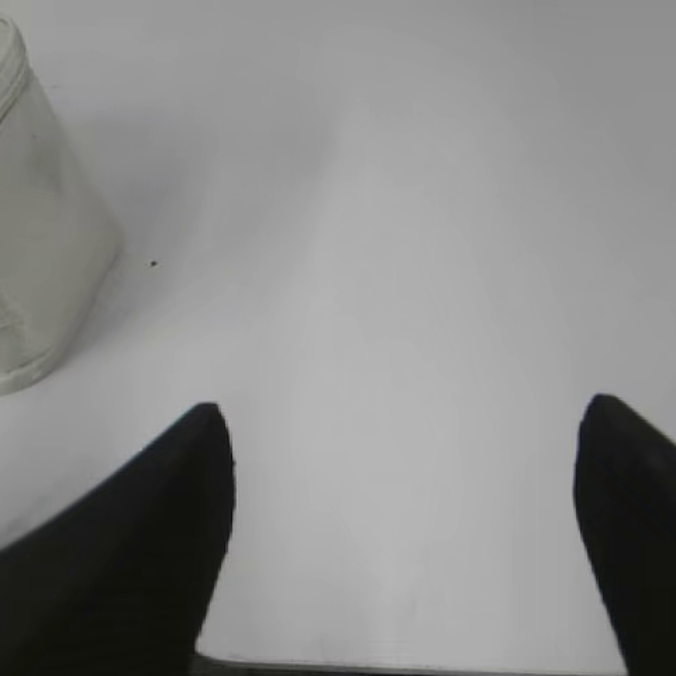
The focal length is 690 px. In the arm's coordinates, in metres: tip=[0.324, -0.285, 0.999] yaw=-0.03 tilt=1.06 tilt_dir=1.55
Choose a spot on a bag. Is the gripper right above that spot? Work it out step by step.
Bag: at (19, 254)
Where the gripper would land: (411, 668)
Error right in the image ≈ -0.183 m
Error up in the image ≈ 0.171 m
Image right, in the arm's axes = (cos(yaw), sin(yaw)) = (cos(-0.03), sin(-0.03)) = (1.000, -0.030)
Image up, in the arm's axes = (-sin(yaw), cos(yaw)) = (0.030, 1.000)
Move = error right × image right + error up × image up = -0.183 × (1.000, -0.030) + 0.171 × (0.030, 1.000) = (-0.178, 0.176) m
Target = tip + move = (0.324, -0.285) + (-0.178, 0.176) = (0.146, -0.109) m
Length of the move = √((-0.178)² + 0.176²) = 0.250 m
Lined up (within 0.02 m)? 0.250 ≥ 0.02, so no
